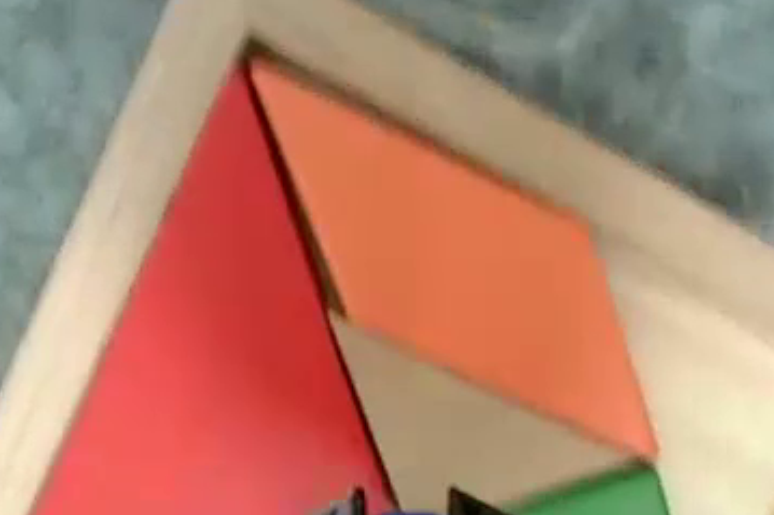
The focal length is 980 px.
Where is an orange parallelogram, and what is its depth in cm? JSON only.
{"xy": [466, 268], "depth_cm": 12.4}
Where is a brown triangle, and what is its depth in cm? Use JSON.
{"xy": [466, 440], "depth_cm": 13.2}
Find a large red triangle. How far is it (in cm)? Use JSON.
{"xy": [208, 419], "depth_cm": 13.0}
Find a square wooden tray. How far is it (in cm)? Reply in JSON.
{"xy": [76, 289], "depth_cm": 12.5}
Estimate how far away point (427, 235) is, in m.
0.123
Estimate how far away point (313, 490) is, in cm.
13.3
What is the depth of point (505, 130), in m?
0.118
